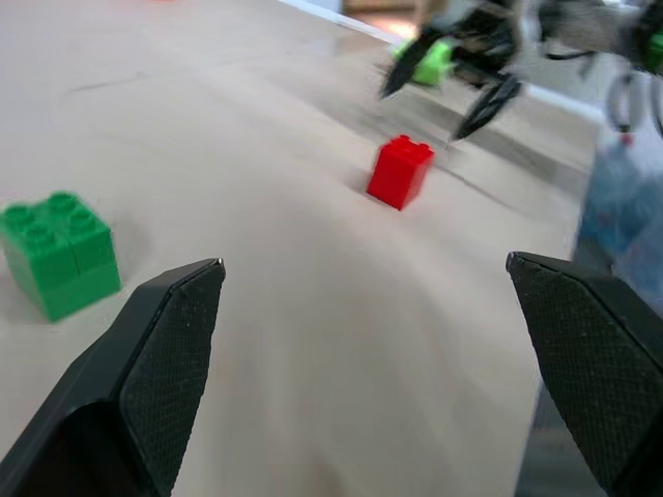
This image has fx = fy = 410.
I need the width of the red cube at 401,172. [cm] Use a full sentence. The red cube at 401,172 is approximately 3.8 centimetres in width.
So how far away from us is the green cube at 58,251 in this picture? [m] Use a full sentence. Relative to the camera, the green cube at 58,251 sits at a depth of 0.156 metres.
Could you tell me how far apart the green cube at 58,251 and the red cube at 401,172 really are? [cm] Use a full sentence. The estimated distance from the red cube at 401,172 to the green cube at 58,251 is 20.3 centimetres.
